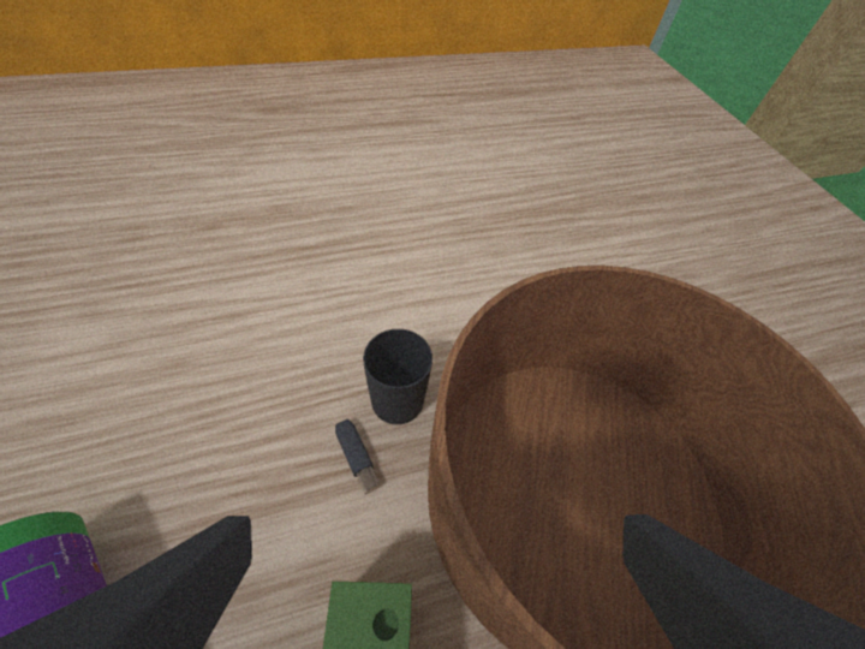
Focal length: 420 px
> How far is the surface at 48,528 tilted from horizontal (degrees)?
56°
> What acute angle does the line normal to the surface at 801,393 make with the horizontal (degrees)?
0°
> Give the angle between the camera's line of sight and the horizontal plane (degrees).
54°
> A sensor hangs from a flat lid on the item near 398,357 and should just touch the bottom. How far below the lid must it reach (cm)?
6.1 cm
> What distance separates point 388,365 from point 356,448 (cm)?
6.9 cm
